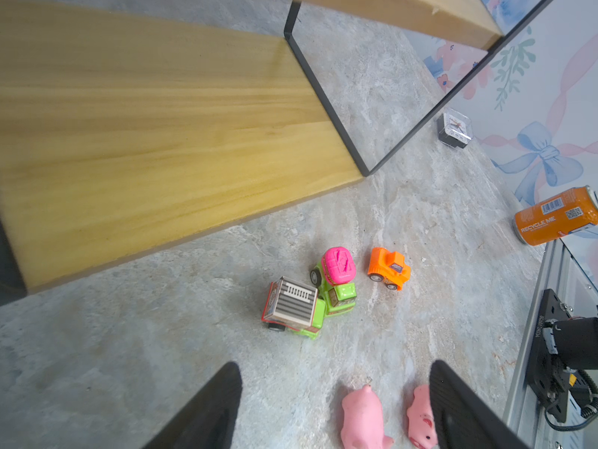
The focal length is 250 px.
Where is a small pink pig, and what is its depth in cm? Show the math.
Pixel: (362, 431)
Endpoints: (342, 428), (382, 415)
Size in pixels = √((382 − 342)² + (428 − 415)²) = 42 px
Actual size ≈ 3.1 cm
Depth = focal length × actual size ÷ size in pixels = 250 × 3.1 ÷ 42 = 18.5 cm
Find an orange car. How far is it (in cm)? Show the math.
Pixel: (387, 268)
Endpoints: (369, 263), (410, 275)
Size in pixels = √((410 − 369)² + (275 − 263)²) = 43 px
Actual size ≈ 4.4 cm
Depth = focal length × actual size ÷ size in pixels = 250 × 4.4 ÷ 43 = 25.6 cm
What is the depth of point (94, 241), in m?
0.153
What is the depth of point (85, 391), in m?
0.136
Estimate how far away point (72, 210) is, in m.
0.152
